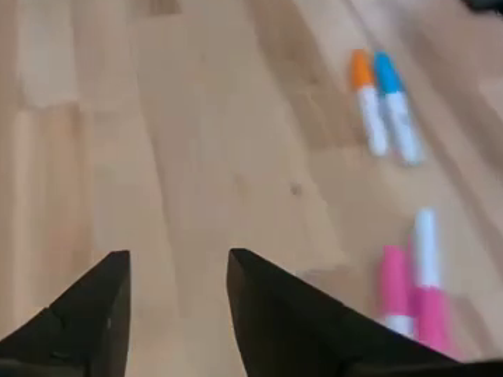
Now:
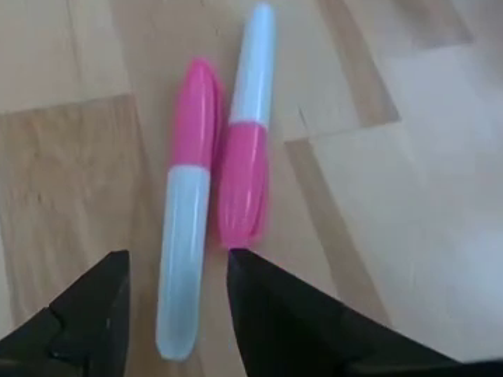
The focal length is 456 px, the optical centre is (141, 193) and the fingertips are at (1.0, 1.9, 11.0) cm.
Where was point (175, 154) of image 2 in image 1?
[389, 308]
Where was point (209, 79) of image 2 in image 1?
[399, 257]
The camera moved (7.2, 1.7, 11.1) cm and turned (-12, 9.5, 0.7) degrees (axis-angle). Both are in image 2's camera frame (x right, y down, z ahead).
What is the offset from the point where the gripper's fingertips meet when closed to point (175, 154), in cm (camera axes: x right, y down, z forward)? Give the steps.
Match in image 1: (389, 308)
Lens distortion: small
Without the rotation = (389, 308) rotated by (12, -9.5, -0.7) degrees = (294, 203)
Shift in x = 294 - 175 = 119 px
Pixels from centre = 294 - 141 = 153 px
Depth = (focal length × move right - pixels from centre × move ahead) / shift = (456 × 7.2 - 153 × 11.1) / 119 = (3283.2 - 1698.3) / 119 = 1584.9 / 119 = 13.3 cm
Right of the camera = (x - centre x) × depth / focal length = (175 - 141) × 13.3 / 456 = 1.0 cm
Down from the camera = (y - centre y) × depth / focal length = (154 - 193) × 13.3 / 456 = -1.1 cm
Offset = (right, down, depth) - fingertips = (1.0, -1.1, 13.3) - (1.0, 1.9, 11.0) = (0.0, -3.0, 2.3) cm
Between the fingers? no
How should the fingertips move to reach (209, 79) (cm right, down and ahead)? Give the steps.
Match in image 1: (399, 257)
Lens distortion: small
Without the rotation = (399, 257) rotated by (12, -9.5, -0.7) degrees = (306, 157)
Shift in x = 306 - 209 = 97 px
Pixels from centre = 306 - 141 = 165 px
Depth = (focal length × move right - pixels from centre × move ahead) / shift = (456 × 7.2 - 165 × 11.1) / 97 = (3283.2 - 1831.5) / 97 = 1451.7 / 97 = 15.0 cm
Right of the camera = (x - centre x) × depth / focal length = (209 - 141) × 15.0 / 456 = 2.2 cm
Down from the camera = (y - centre y) × depth / focal length = (79 - 193) × 15.0 / 456 = -3.8 cm
Offset = (right, down, depth) - fingertips = (2.2, -3.8, 15.0) - (1.0, 1.9, 11.0) = (1.2, -5.7, 4.0) cm
Between the fingers? no
